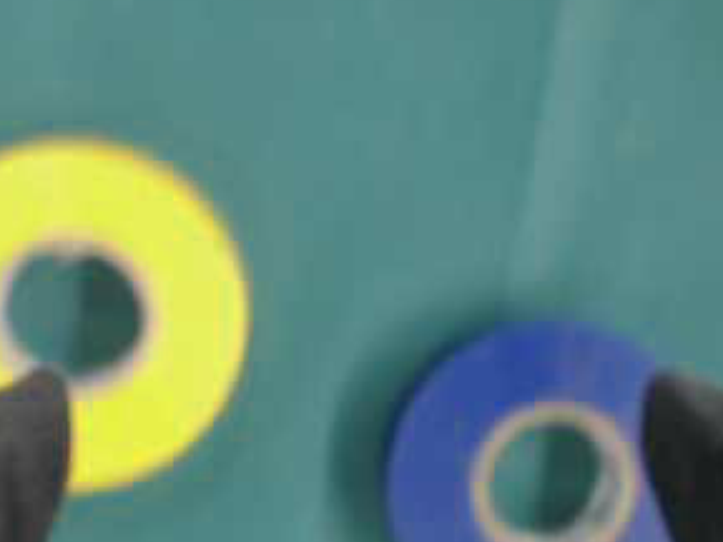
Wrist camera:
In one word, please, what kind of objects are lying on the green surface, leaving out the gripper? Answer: Tape
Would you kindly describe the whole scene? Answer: A yellow roll of tape and a blue roll of tape lie on a teal-green surface, both partly cut off by the edges of the photo. The dark tips of a gripper reach in from the lower left and lower right. The picture is rather blurry.
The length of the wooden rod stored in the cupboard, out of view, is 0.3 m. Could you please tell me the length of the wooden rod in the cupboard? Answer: 0.3 m
What's the distance to the spot at pixel (119,437) from the camera position? Answer: 0.348 m
does the spot at pixel (540,104) sit further than 0.86 m away from the lens
True or false? Answer: False
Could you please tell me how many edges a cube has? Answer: Twelve edges
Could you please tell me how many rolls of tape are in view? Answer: There are two rolls of tape in view.
Depth of the spot at pixel (16,227) from the viewer? Answer: 0.343 m
How far away does the yellow tape at (197,297) sit from the point where this was shot? Answer: 0.348 m
